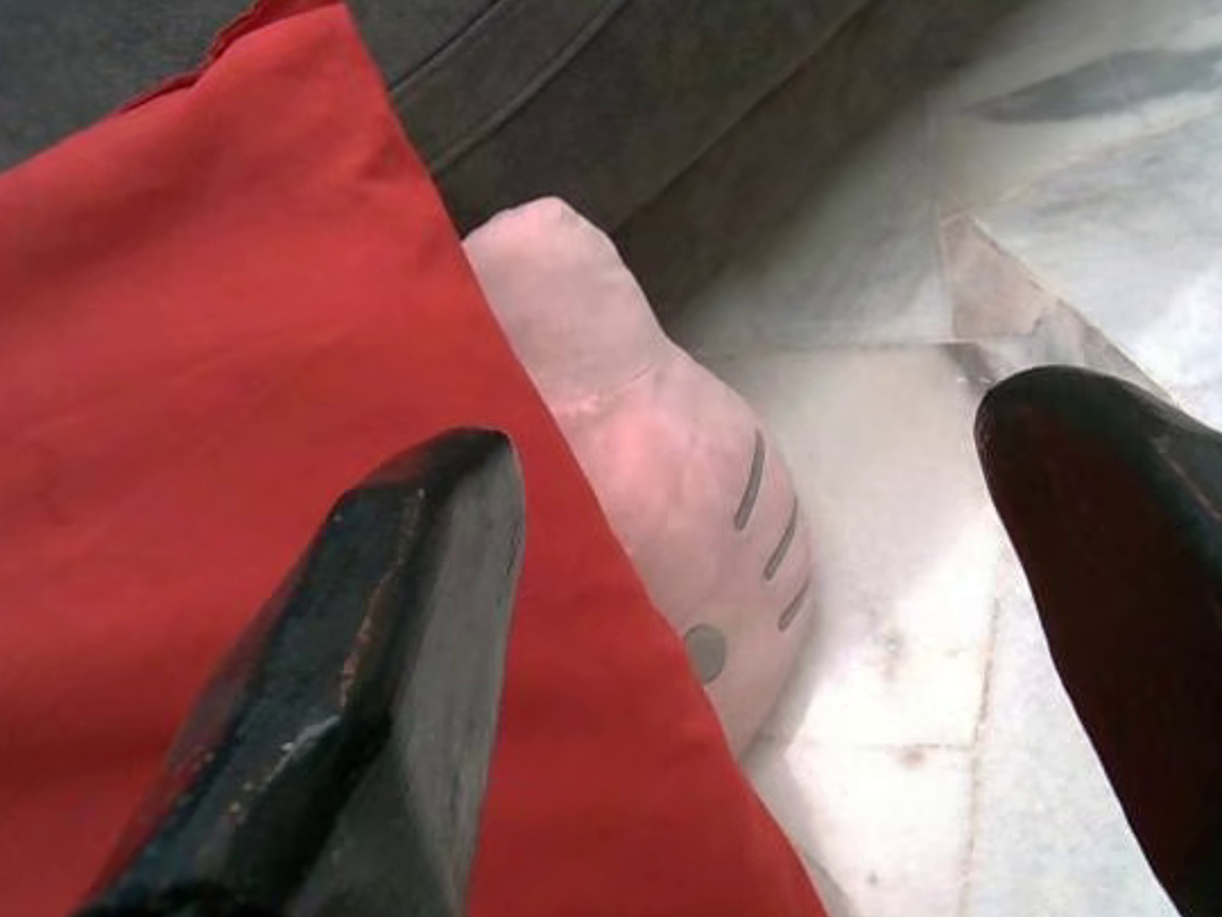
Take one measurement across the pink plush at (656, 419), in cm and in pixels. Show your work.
Real size ≈ 32.1 cm
Opposite edges: (536, 199), (793, 670)
Size in the image = √((793 - 536)² + (670 - 199)²) = 537 px
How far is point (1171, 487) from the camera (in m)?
0.070
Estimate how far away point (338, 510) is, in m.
0.074
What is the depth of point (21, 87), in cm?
38.0
